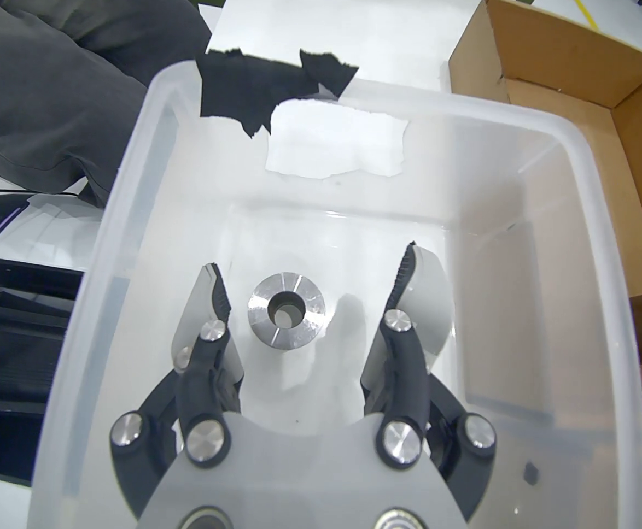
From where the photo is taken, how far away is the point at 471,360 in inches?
6.67

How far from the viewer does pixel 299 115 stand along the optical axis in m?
0.23

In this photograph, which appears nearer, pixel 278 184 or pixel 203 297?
pixel 203 297

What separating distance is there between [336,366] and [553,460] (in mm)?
116

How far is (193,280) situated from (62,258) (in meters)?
0.40

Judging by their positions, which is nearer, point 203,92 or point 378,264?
point 203,92

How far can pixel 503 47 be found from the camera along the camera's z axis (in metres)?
0.23

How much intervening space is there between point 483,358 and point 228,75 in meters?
0.20

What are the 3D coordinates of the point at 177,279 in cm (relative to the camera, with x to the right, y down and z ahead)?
(-9.7, 1.0, 17.3)

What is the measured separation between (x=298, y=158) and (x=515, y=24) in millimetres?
236

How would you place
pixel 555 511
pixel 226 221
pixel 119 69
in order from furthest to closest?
1. pixel 119 69
2. pixel 226 221
3. pixel 555 511

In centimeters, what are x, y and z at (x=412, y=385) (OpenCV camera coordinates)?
(2.4, 3.3, 7.0)

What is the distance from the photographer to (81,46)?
1.105 ft

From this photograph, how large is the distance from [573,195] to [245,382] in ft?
0.66

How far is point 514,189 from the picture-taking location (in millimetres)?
146

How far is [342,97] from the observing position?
114 mm

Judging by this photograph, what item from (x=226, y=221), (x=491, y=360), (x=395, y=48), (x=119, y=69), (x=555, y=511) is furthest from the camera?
(x=119, y=69)

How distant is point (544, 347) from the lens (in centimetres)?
11.9

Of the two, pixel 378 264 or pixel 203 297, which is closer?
pixel 203 297

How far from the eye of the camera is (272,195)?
0.19m

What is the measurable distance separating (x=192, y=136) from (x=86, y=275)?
0.09 meters

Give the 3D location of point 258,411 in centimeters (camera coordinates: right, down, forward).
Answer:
(-3.9, 9.1, 16.0)

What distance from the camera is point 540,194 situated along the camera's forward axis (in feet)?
0.43
